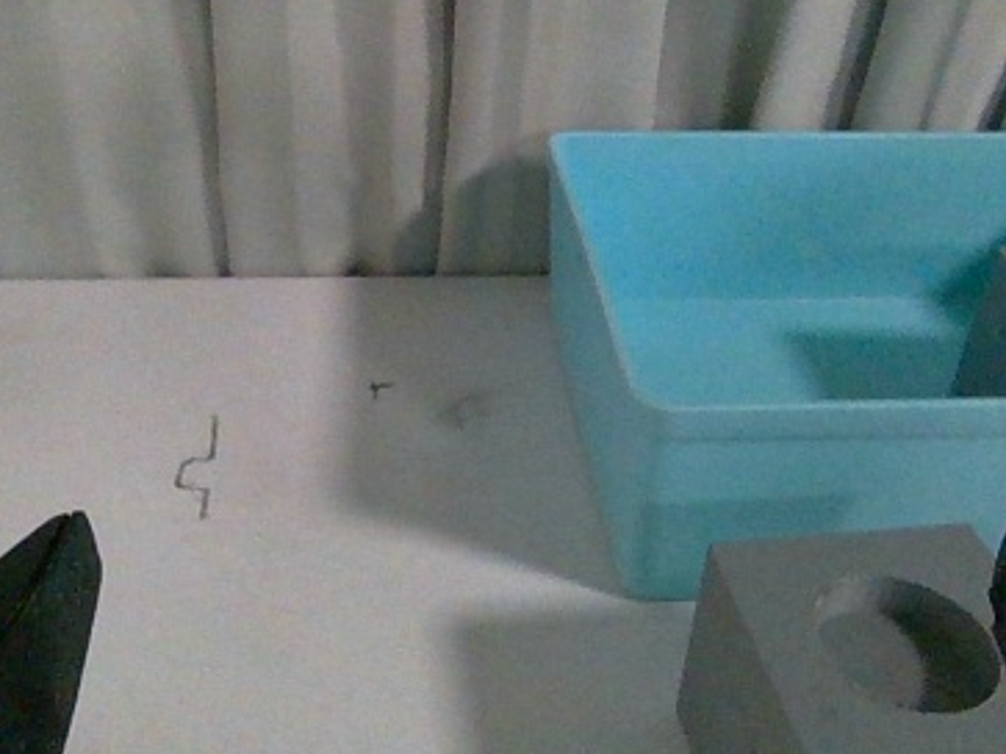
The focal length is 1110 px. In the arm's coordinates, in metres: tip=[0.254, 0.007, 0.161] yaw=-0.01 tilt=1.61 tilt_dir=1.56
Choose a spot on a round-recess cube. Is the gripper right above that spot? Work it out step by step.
Round-recess cube: at (882, 752)
Going straight down, the gripper lands: below the picture
Offset right in the picture ~ 0.115 m
Offset up in the picture ~ 0.114 m
Picture right, in the arm's axes = (cos(yaw), sin(yaw)) = (cos(-0.01), sin(-0.01)) = (1.000, -0.010)
Picture up, in the arm's axes = (-sin(yaw), cos(yaw)) = (0.010, 1.000)
Move = offset right * picture right + offset up * picture up = 0.115 * (1.000, -0.010) + 0.114 * (0.010, 1.000) = (0.116, 0.113) m
Target = tip + move = (0.254, 0.007) + (0.116, 0.113) = (0.370, 0.120) m
Length of the move = sqrt(0.116**2 + 0.113**2) = 0.162 m
Lined up (within 0.02 m)? 0.162 >= 0.02, so no
